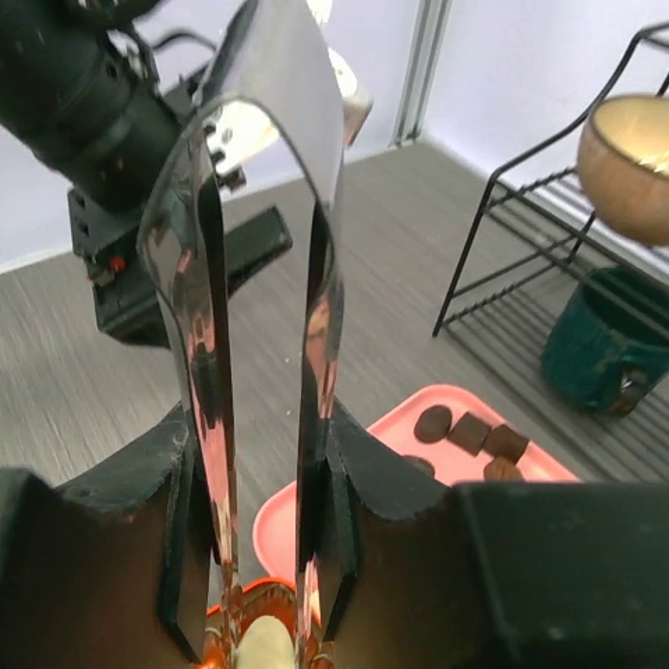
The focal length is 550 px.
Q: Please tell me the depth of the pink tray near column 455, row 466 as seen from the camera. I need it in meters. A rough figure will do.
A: 0.41 meters, roughly.
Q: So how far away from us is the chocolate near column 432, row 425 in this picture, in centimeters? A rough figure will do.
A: Estimated at 42 centimeters.
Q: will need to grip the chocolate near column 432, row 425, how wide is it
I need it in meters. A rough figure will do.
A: Probably around 0.03 meters.
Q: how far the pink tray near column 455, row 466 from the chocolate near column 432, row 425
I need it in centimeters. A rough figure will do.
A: Around 3 centimeters, point to point.
